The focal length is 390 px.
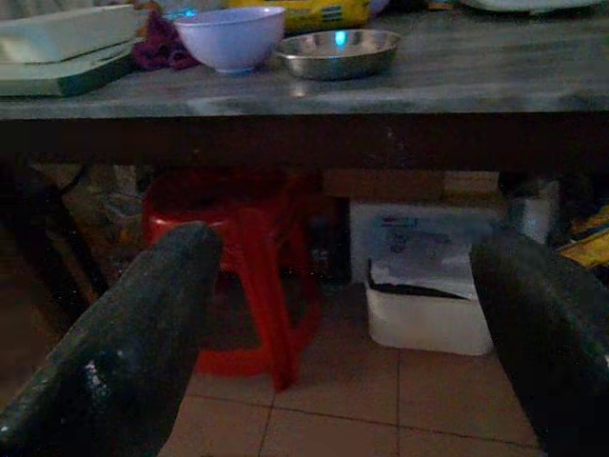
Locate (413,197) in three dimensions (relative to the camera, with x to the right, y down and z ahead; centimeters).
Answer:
(27.0, -6.1, 92.7)

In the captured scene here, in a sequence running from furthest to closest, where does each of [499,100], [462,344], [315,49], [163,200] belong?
[462,344]
[163,200]
[315,49]
[499,100]

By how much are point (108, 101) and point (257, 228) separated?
0.34m

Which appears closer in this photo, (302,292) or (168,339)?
(168,339)

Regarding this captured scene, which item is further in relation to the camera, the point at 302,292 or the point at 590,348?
the point at 302,292

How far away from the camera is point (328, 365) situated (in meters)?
0.92

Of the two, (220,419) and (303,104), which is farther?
(220,419)

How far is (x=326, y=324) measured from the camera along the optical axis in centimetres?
101.1

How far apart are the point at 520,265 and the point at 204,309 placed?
0.07 metres

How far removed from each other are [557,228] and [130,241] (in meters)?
1.05

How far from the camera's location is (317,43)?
19.51 inches

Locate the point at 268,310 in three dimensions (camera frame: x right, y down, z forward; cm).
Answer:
(-6.6, 18.1, 80.1)

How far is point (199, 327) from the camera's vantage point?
0.265ft

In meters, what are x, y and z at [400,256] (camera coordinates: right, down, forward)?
(0.214, 0.072, 0.834)

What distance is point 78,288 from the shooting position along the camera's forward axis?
2.746 feet

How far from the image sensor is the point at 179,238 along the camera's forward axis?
0.283 ft

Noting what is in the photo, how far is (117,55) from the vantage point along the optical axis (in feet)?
1.80

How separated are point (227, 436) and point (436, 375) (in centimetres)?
47.6

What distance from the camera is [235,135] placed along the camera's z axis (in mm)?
422

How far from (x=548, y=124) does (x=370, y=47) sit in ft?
0.73

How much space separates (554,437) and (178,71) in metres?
0.57

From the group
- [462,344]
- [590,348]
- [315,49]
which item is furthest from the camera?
[462,344]

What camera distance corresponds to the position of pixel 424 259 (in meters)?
0.82
